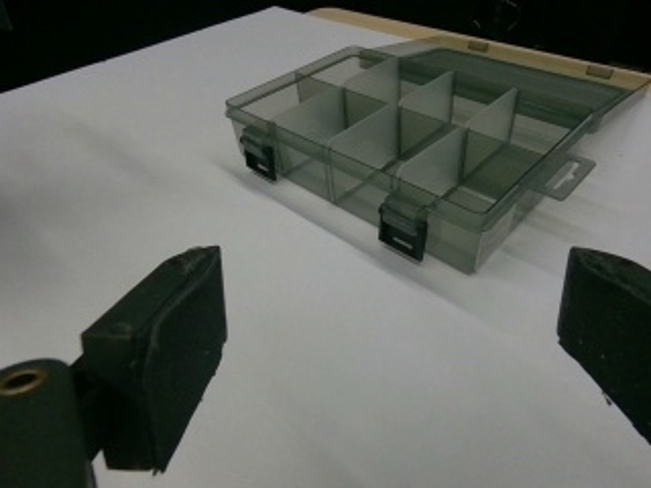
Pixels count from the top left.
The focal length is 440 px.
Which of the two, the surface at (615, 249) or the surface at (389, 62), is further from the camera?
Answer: The surface at (389, 62)
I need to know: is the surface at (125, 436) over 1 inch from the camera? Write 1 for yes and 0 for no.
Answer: 1
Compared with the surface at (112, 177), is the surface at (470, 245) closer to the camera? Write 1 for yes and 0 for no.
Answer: 1
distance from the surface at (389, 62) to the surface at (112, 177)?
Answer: 8.5 inches
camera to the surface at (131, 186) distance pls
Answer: 12.2 inches
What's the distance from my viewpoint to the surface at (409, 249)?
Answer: 8.8 inches
